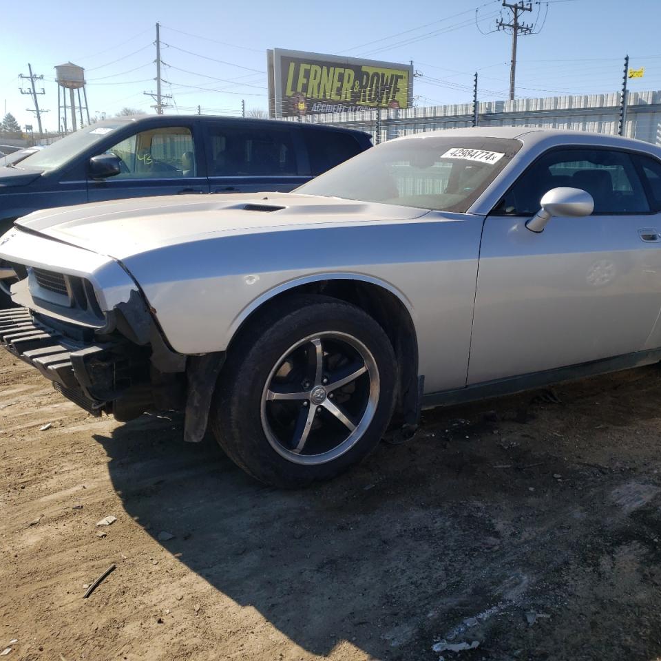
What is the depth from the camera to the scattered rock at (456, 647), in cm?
214.5
